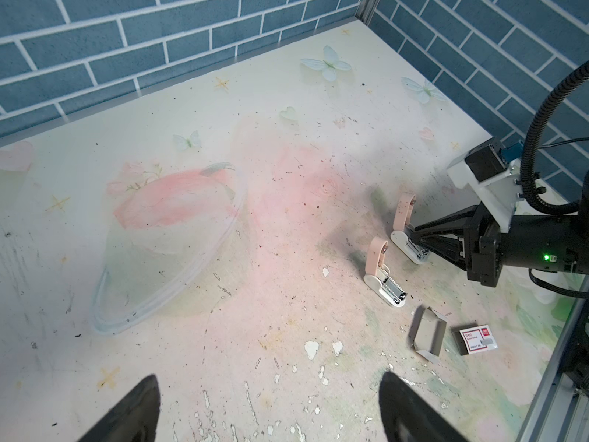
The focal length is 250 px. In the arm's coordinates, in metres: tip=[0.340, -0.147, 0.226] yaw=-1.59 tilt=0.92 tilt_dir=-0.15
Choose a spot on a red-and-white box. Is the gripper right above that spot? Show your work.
Red-and-white box: at (479, 341)
Going straight down, the gripper lands at: (232, 374)
Offset right in the image ≈ 0.343 m
Offset up in the image ≈ 0.036 m
Image right, in the arm's axes = (cos(yaw), sin(yaw)) = (cos(-1.59), sin(-1.59)) = (-0.019, -1.000)
Image up, in the arm's axes = (-sin(yaw), cos(yaw)) = (1.000, -0.019)
Move = offset right * image right + offset up * image up = 0.343 * (-0.019, -1.000) + 0.036 * (1.000, -0.019) = (0.029, -0.344) m
Target = tip + move = (0.340, -0.147) + (0.029, -0.344) = (0.369, -0.491) m
Distance to move = sqrt(0.029^2 + (-0.344)^2) = 0.345 m
Lined up (within 0.02 m)? 0.345 >= 0.02, so no
